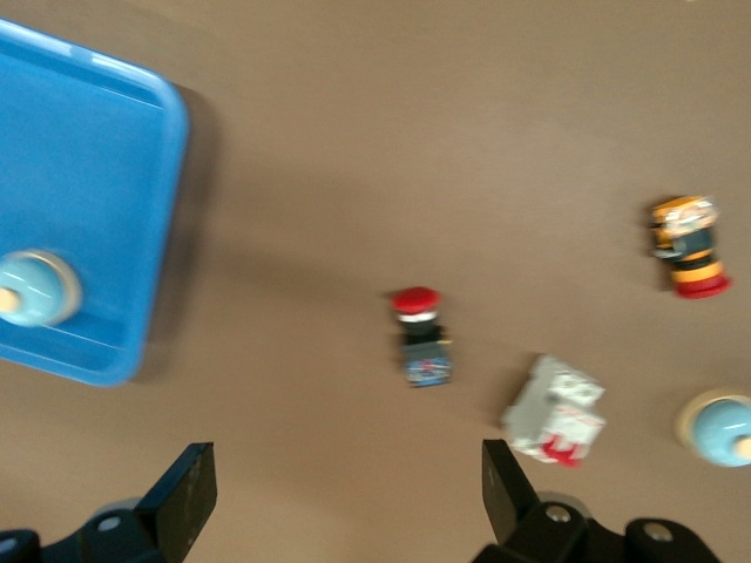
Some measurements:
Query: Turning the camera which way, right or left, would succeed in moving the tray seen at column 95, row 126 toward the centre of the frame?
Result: Left.
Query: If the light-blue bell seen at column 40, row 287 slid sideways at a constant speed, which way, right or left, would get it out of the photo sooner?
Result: Left.
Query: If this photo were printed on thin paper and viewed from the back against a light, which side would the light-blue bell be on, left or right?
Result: Right.
